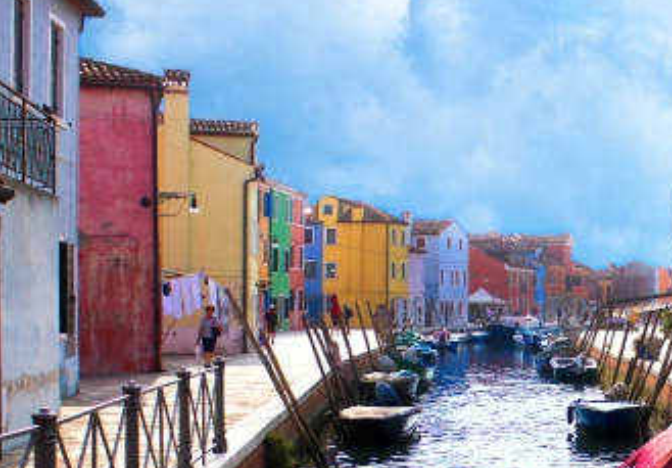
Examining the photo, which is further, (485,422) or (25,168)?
(485,422)

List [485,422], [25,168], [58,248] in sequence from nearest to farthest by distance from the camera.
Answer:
[25,168], [58,248], [485,422]

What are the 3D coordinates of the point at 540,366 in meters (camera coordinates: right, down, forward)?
(7.70, 5.00, 48.08)

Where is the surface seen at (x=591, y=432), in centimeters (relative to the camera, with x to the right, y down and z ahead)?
(471, 365, 2332)

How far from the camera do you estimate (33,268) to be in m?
15.4

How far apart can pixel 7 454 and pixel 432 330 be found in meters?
64.9

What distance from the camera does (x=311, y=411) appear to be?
2324 cm

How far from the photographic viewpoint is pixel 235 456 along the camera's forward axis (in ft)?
44.1

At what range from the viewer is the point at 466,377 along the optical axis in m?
44.3

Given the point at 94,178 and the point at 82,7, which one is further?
the point at 94,178

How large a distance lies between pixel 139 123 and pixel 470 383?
56.9 ft

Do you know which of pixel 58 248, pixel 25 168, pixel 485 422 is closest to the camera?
pixel 25 168

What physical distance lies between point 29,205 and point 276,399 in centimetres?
702

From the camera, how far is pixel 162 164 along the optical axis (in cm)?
3892

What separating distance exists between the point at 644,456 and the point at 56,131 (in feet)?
27.9

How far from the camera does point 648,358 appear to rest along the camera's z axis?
32.8 meters

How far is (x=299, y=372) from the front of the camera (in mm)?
29139

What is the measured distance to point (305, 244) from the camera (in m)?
76.9

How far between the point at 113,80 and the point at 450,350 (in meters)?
38.1

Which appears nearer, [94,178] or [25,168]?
[25,168]

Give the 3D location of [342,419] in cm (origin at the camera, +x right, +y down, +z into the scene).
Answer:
(10, 315, 2175)

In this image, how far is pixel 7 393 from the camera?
14.1 meters

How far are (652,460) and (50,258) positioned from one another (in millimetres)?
7716
